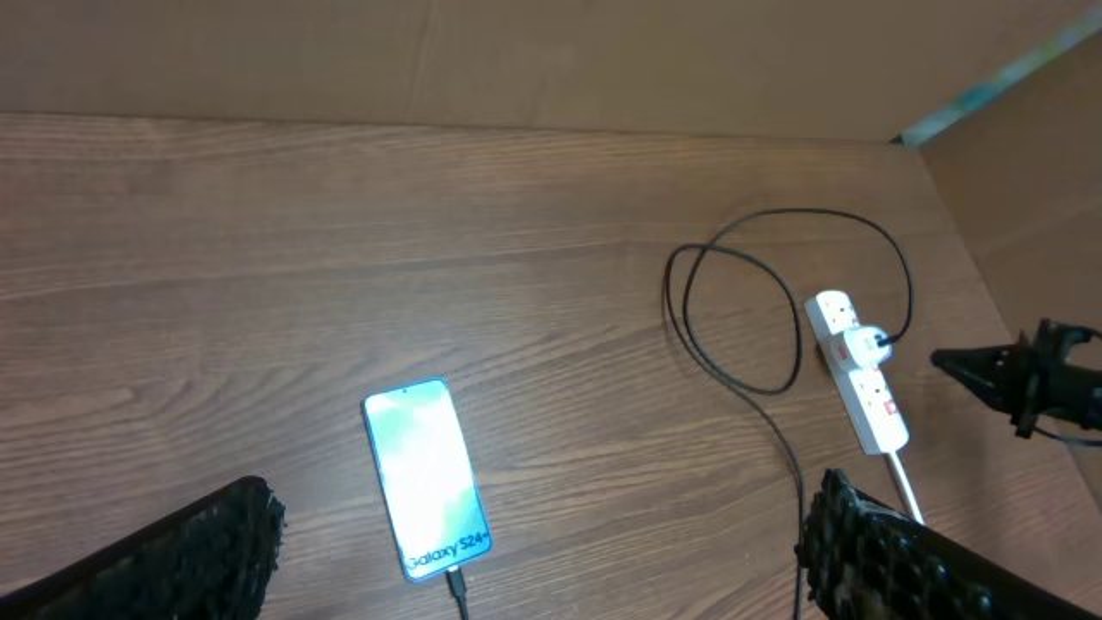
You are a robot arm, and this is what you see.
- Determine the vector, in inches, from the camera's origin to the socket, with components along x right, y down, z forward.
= (13.9, 0.2, 27.8)
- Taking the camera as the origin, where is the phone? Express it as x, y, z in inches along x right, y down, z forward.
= (-4.3, 5.6, 18.9)
